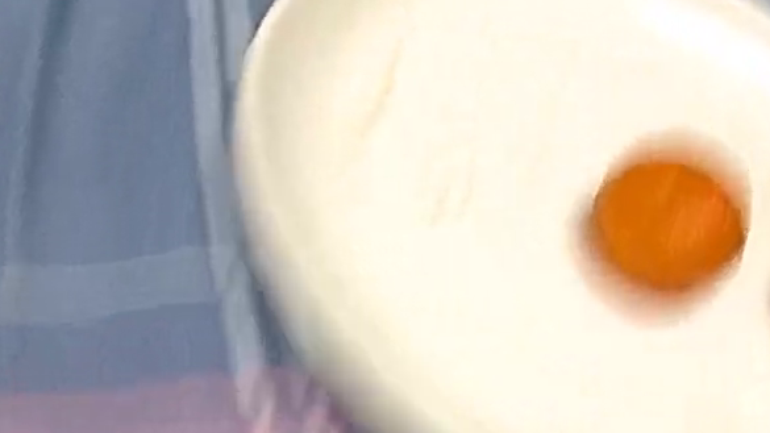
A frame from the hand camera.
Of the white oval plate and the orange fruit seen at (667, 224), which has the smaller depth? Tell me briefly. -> Should be the orange fruit.
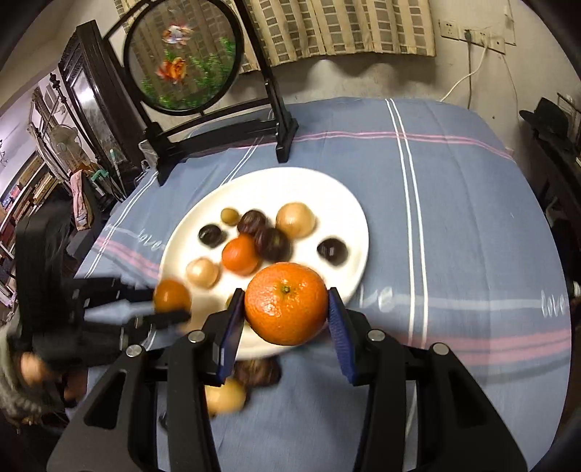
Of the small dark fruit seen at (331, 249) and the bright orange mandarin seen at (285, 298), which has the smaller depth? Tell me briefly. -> Should be the bright orange mandarin.
